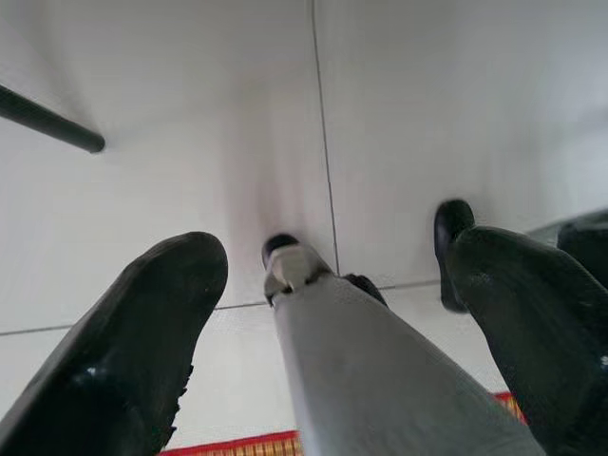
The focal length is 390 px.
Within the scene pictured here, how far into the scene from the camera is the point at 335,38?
608mm

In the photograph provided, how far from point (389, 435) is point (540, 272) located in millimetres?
63

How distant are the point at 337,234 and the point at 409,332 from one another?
47.0 centimetres

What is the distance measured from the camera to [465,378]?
12.3cm

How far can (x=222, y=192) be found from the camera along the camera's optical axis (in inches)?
23.74

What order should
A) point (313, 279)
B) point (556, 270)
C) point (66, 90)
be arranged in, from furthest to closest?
point (66, 90) > point (313, 279) > point (556, 270)

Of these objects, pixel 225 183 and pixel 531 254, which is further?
pixel 225 183

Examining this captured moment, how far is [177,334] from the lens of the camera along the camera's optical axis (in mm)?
76

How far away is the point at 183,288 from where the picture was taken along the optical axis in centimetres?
8.1

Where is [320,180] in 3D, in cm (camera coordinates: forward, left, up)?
(62.1, -2.1, 7.3)

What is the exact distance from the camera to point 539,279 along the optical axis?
0.070 meters

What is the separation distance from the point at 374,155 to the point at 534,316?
1.901ft

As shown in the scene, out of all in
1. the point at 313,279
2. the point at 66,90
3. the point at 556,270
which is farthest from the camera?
the point at 66,90

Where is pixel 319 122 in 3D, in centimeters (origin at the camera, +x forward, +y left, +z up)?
(61.5, -1.9, 16.6)

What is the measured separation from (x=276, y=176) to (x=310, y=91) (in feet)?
0.470

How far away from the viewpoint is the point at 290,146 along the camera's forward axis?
61.2cm

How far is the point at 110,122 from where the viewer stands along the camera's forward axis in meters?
0.579

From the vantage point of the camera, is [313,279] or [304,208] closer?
[313,279]

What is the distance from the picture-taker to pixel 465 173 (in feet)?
2.123

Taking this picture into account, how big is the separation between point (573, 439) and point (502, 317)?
0.024 metres

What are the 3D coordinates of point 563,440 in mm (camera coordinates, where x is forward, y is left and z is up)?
(66, -44, -37)

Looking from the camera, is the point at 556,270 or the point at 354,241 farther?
the point at 354,241

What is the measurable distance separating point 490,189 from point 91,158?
641mm
